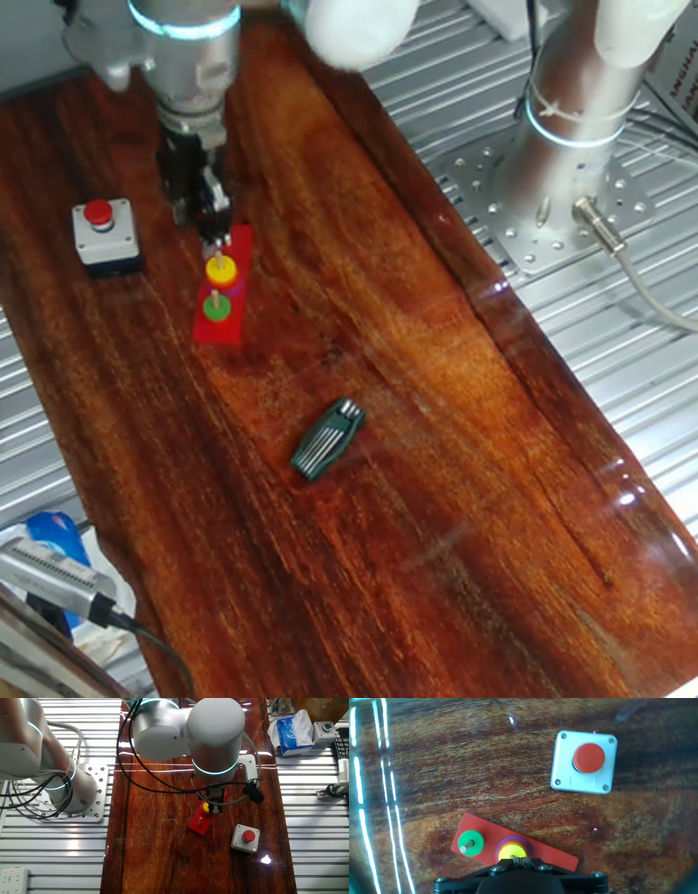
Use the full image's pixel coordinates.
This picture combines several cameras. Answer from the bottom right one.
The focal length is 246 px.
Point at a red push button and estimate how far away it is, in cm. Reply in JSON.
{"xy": [583, 762], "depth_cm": 26.7}
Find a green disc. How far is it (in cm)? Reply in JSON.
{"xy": [470, 843], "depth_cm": 31.2}
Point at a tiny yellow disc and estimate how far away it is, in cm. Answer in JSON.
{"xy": [507, 851], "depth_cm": 32.2}
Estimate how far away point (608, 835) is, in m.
0.357
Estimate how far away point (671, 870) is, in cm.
35.3
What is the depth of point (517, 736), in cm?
36.6
